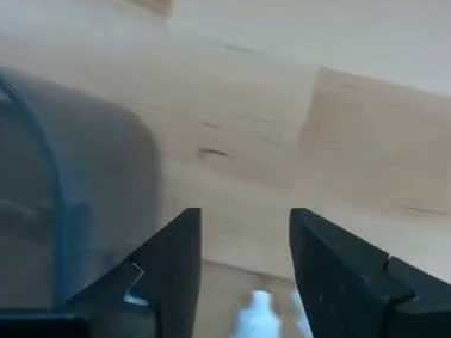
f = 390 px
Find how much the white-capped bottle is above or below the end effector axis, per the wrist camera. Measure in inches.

down 1.9

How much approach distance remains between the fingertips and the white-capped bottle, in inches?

0.4

